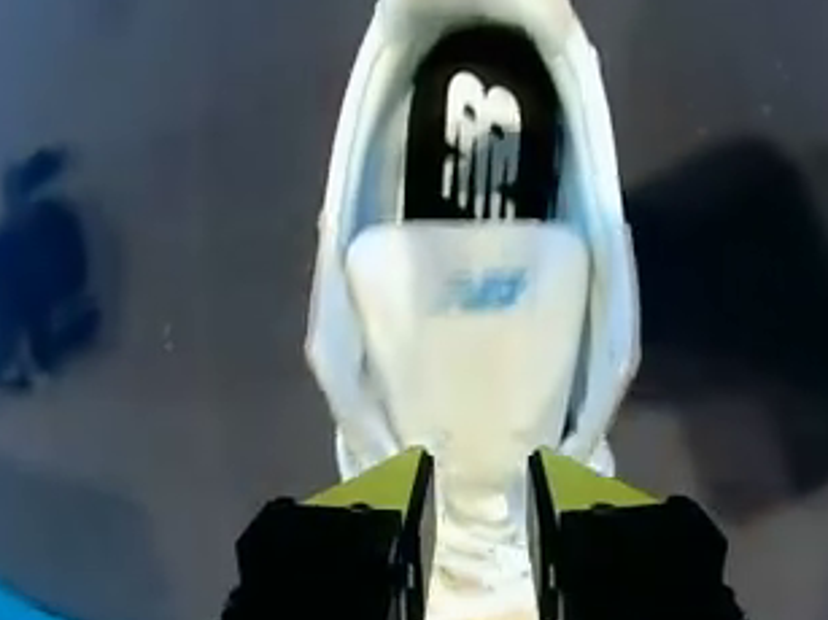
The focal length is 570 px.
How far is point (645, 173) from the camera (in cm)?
24.8
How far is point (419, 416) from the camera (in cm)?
15.6
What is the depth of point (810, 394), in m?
0.241
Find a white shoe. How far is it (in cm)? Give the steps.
Location: (473, 311)
Opposite edges: (311, 301), (637, 301)
Size in pixels = 637 - 311 = 326 px
Physical size ~ 9.5 cm
Depth = focal length * physical size / size in pixels = 570 * 9.5 / 326 = 16.6 cm
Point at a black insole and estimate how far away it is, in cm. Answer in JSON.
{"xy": [484, 103], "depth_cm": 20.9}
